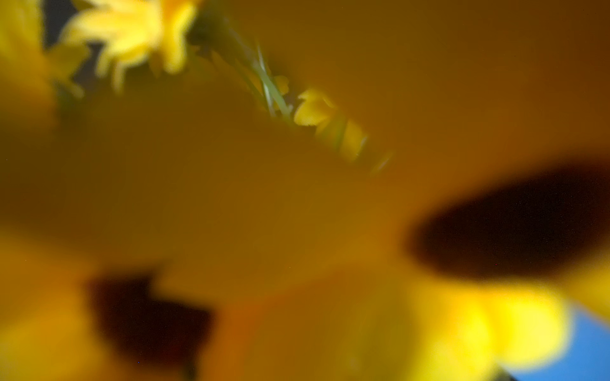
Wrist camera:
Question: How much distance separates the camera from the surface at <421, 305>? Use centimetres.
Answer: The camera is 7.7 centimetres from the surface at <421, 305>.

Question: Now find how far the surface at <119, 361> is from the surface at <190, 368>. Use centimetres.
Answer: The distance is about 2.2 centimetres.

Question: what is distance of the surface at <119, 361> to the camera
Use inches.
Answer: It's roughly 2.7 inches from the lens.

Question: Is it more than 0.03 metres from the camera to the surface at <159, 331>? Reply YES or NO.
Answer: YES.

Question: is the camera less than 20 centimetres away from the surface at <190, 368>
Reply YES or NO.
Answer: YES.

